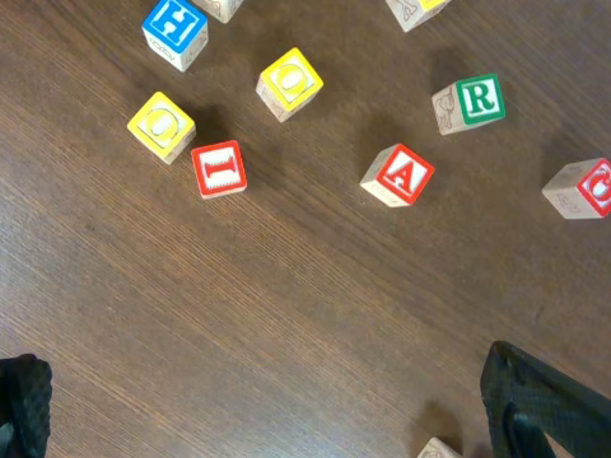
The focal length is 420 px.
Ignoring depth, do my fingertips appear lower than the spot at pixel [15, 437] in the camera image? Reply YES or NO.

NO

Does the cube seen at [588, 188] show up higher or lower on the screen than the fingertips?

higher

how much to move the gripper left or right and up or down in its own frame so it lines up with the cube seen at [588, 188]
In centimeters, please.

right 22.7 centimetres and down 2.5 centimetres

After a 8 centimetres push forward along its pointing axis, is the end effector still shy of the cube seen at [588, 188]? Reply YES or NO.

YES

